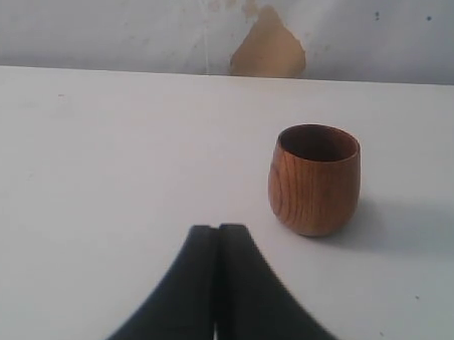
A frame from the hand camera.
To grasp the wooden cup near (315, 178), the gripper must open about 3 in.
